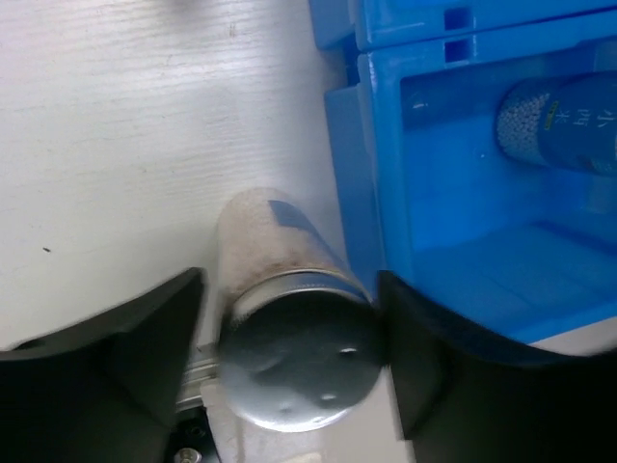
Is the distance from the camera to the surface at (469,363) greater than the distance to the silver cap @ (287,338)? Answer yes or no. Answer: no
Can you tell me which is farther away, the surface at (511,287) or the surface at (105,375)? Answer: The surface at (511,287) is farther.
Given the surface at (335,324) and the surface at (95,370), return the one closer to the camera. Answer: The surface at (95,370) is nearer the lens.
